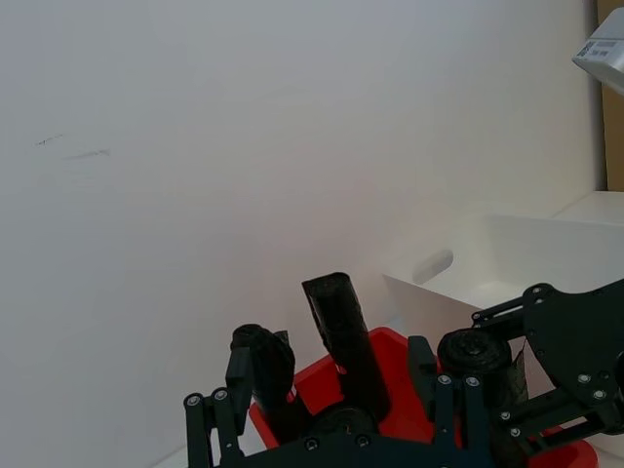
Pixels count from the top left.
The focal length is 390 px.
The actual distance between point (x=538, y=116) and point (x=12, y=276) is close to 80 cm.
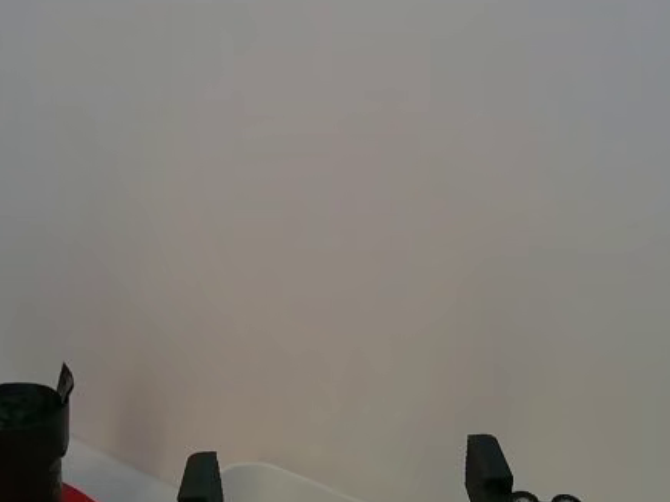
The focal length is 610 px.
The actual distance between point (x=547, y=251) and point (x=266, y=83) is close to 18 cm.
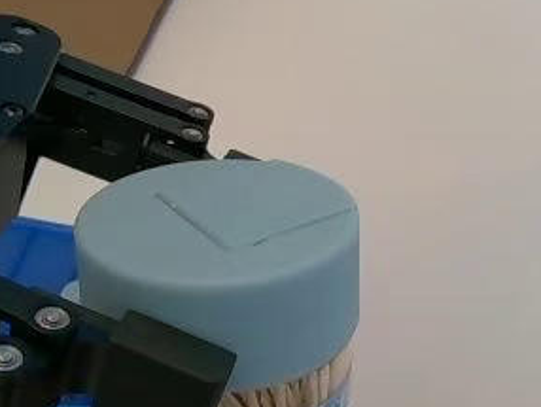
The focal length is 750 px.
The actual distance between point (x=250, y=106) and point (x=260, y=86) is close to 2 cm.
